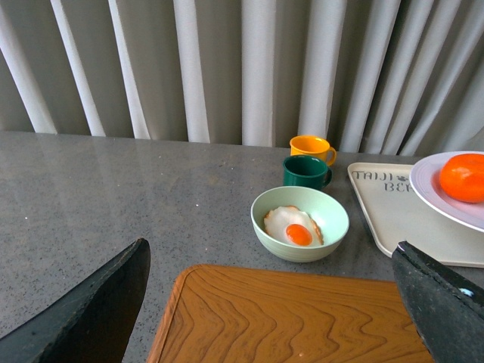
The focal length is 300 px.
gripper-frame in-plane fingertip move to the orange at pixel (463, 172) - right by 31 centimetres / down by 13 centimetres
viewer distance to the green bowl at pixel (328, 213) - 43 centimetres
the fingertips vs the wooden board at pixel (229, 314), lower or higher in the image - higher
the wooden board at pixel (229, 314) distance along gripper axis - 13 centimetres
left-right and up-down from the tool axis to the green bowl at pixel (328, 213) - right by 12 centimetres / down by 18 centimetres
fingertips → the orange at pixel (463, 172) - 45 centimetres
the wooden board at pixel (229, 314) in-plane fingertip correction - left by 2 centimetres / down by 21 centimetres
